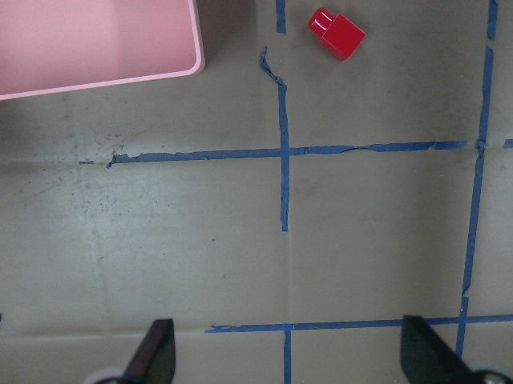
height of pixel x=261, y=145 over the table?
It's 0 millimetres up.
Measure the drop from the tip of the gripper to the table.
I'd estimate 307 millimetres.
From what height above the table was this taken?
It's 450 millimetres up.
